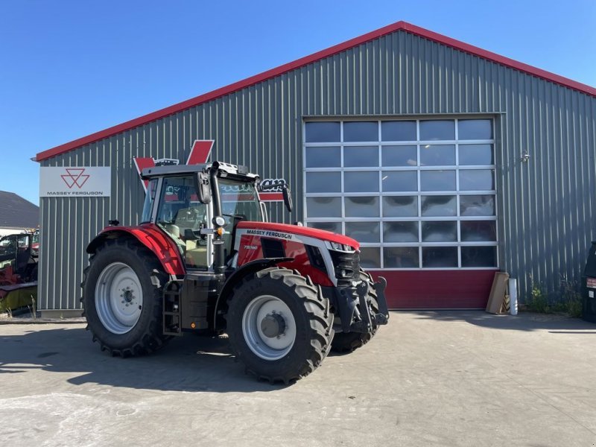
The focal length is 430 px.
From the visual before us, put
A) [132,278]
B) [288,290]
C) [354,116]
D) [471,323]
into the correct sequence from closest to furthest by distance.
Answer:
[288,290], [132,278], [471,323], [354,116]

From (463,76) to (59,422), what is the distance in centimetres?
967

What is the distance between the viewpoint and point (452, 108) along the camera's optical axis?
9617 mm

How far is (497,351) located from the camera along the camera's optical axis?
20.9 feet

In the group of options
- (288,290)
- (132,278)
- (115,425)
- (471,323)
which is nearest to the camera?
(115,425)

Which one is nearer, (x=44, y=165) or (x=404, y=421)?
(x=404, y=421)

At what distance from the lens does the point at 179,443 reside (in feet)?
11.3

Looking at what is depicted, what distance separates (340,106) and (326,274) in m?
5.57

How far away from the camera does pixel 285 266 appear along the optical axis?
5.39 m

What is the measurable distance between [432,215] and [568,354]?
4223 mm

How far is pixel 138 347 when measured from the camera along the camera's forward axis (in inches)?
225

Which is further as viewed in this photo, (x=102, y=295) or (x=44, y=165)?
(x=44, y=165)

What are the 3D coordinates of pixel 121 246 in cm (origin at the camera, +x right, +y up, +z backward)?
(-247, -33, -597)

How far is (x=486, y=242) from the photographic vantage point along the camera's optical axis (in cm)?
967

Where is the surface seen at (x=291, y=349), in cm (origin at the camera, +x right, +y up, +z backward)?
(-7, -138, -471)

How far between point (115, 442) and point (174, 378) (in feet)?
5.25

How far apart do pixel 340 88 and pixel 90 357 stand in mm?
7275

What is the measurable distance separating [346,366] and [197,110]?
6.74m

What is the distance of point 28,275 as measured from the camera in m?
11.4

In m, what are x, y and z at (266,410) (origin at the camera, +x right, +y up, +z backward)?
(-0.30, -1.79, -4.09)

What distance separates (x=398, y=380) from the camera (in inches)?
197

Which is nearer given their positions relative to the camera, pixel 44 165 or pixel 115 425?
pixel 115 425

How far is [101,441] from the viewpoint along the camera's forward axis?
349cm
